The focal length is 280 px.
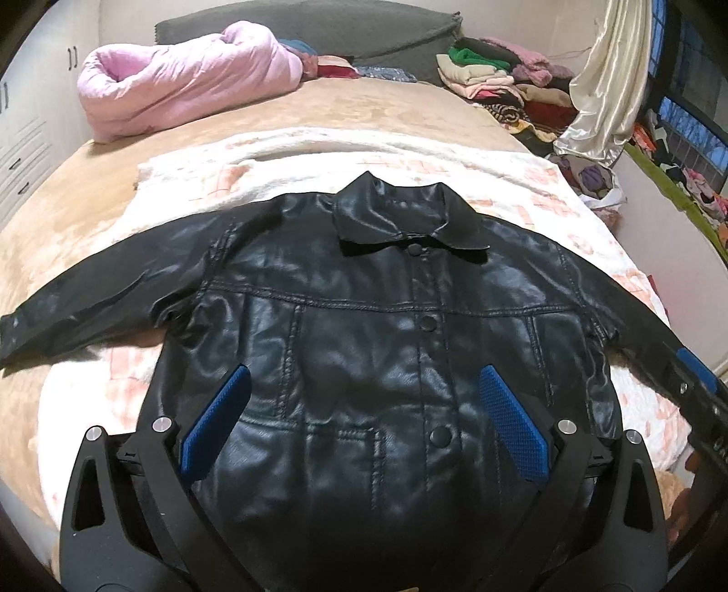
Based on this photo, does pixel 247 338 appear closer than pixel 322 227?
Yes

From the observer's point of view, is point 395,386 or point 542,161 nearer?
point 395,386

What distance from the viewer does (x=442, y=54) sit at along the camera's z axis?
132.9 cm

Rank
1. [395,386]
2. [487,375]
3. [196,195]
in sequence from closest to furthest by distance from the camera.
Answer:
[487,375] < [395,386] < [196,195]

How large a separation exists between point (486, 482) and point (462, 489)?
2.1 centimetres

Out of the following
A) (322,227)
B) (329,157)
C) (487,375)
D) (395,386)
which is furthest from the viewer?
(329,157)

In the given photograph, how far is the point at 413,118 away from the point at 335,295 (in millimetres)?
752

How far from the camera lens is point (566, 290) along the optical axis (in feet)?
0.918

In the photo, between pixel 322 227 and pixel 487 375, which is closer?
pixel 487 375

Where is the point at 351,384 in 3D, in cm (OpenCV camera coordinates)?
(-1.0, 7.2, 20.7)

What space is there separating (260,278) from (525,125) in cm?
169.9

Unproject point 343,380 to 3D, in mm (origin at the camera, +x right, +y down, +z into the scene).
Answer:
(-16, 69, 208)

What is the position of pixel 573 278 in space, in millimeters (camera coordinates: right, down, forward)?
(272, -15, 290)

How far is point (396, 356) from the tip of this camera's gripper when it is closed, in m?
0.102

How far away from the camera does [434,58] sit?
1363mm

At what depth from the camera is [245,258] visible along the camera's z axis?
26.7 centimetres

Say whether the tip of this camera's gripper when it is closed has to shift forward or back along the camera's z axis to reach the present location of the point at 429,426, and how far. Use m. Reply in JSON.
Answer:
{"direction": "forward", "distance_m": 0.057}

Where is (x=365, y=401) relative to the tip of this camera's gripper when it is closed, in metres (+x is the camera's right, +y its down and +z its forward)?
(0.001, 0.048, 0.067)

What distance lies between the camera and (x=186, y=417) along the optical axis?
0.226 ft

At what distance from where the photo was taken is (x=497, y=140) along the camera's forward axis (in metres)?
0.744

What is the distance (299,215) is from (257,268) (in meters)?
0.094

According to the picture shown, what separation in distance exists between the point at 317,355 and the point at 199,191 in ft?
1.100

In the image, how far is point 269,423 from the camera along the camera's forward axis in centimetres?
17.6

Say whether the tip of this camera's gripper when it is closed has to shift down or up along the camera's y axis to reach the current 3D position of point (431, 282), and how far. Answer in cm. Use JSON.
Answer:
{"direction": "up", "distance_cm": 4.3}

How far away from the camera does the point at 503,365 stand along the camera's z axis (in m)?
0.230

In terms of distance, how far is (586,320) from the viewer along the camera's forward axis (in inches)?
9.78

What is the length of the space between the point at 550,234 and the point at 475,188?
0.162m
